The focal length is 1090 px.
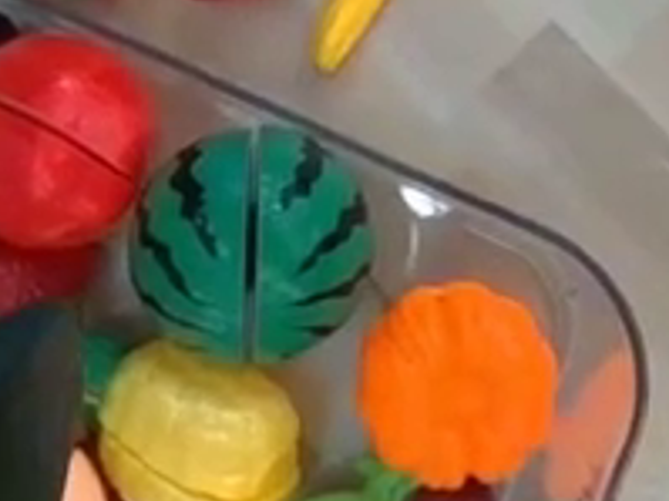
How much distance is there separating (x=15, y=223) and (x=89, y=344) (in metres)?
0.04

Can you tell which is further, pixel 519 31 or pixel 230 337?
pixel 519 31

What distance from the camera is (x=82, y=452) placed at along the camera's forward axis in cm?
30.0

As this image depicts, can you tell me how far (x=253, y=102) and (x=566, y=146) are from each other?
92 millimetres

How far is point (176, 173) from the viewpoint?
269 mm

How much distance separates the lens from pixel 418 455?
0.28 metres

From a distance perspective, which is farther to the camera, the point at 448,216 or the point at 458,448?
the point at 448,216

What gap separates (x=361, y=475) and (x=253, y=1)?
0.459ft

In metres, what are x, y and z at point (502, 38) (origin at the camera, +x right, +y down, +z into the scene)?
(0.048, -0.060, 0.305)

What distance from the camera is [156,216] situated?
0.878 feet

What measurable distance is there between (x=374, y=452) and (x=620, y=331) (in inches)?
2.96

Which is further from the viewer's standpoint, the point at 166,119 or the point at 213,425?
the point at 166,119

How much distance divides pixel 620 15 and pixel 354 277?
0.11 metres

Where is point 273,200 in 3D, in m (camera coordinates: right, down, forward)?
(-0.014, -0.012, 0.261)

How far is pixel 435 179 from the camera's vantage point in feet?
1.02

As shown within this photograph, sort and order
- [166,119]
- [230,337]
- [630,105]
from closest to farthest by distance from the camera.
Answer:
[230,337] → [630,105] → [166,119]

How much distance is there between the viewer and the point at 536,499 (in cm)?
31.1

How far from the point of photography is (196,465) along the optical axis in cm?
28.2

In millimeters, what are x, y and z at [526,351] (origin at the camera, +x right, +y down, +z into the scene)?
(48, 25, 275)

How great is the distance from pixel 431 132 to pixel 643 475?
111mm

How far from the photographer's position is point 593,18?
299 millimetres

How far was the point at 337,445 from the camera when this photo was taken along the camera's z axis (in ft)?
1.04

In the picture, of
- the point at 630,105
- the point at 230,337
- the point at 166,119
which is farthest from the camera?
the point at 166,119
